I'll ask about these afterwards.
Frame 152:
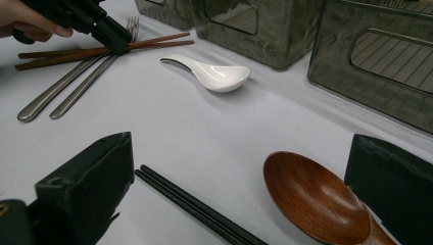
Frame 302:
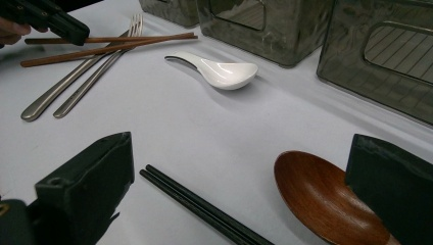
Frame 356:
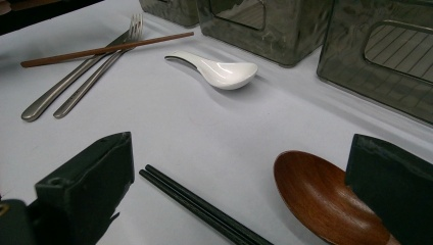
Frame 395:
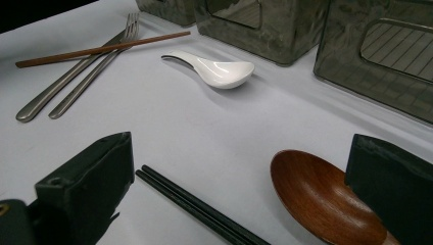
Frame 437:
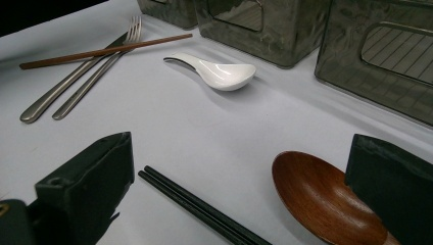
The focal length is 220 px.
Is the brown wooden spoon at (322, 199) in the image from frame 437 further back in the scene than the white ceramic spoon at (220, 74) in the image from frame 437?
nope

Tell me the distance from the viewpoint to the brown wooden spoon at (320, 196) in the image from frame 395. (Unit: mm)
Approximately 126 mm.

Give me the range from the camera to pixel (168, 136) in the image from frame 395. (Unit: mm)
Its depth is about 185 mm.

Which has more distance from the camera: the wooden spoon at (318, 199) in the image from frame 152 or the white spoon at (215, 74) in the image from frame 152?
That would be the white spoon.

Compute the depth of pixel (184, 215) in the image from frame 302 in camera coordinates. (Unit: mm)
139 mm.

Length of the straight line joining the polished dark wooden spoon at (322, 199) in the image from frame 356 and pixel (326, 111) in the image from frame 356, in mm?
About 81 mm, straight-line.

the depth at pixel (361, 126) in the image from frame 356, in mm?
It's about 165 mm away.

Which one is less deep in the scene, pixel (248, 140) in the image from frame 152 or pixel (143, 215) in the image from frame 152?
Pretty sure it's pixel (143, 215) in the image from frame 152.

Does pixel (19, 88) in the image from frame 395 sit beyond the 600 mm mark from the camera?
nope

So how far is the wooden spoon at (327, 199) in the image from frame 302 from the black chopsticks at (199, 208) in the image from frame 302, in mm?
About 76 mm.

